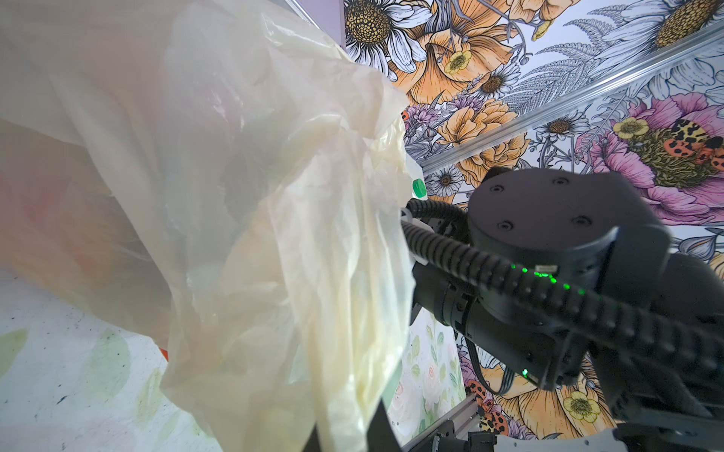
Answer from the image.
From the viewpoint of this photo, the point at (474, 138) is 91 cm away.
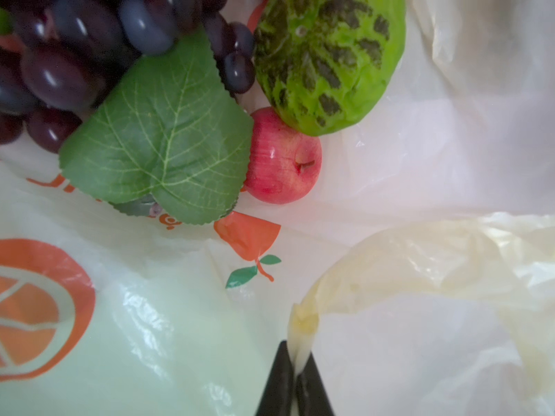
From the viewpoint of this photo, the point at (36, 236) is 10 cm away.
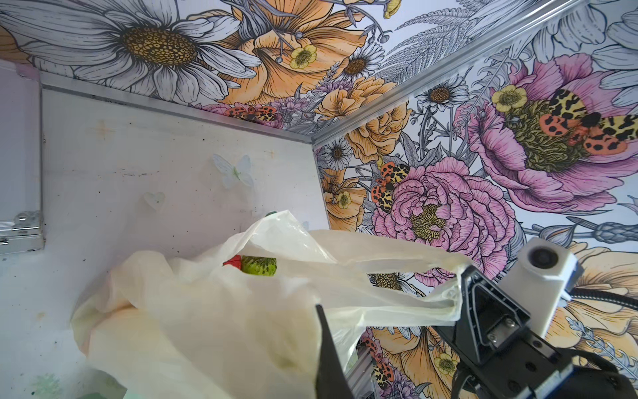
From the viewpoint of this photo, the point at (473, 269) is 19 cm away.
